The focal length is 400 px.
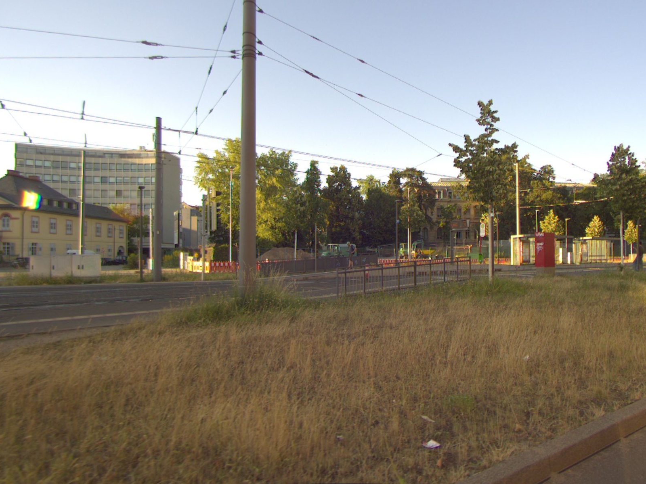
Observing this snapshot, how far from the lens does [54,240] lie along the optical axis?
71.9 m

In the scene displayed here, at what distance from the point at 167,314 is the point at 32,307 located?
430cm

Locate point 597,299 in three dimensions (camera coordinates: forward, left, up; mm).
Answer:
(10741, -7780, -1552)

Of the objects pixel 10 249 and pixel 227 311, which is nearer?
pixel 227 311

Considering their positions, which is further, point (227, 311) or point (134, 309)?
point (134, 309)

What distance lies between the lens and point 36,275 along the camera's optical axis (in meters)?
19.8

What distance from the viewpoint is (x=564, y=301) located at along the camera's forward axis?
10228mm

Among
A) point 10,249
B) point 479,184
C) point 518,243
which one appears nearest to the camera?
point 479,184

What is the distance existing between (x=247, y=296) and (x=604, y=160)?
61.0 feet

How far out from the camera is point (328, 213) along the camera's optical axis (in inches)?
2991

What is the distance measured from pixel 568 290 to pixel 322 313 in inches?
334

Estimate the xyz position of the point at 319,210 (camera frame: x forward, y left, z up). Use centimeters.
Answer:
(7193, 56, 541)

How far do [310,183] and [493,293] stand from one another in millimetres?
64091

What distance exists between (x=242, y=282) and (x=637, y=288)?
12.7 meters

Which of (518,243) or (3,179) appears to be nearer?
(518,243)

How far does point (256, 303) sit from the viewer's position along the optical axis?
8893mm

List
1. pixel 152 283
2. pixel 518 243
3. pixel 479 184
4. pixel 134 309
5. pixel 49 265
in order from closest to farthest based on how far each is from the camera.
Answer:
pixel 134 309 → pixel 479 184 → pixel 152 283 → pixel 49 265 → pixel 518 243

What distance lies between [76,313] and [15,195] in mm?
72923

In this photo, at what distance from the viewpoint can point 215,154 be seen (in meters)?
76.8

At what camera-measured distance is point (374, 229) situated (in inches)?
2988

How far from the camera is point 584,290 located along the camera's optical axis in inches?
485

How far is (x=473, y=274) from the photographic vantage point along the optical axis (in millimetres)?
14253

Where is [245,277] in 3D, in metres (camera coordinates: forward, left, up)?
(9.03, 1.71, -0.77)
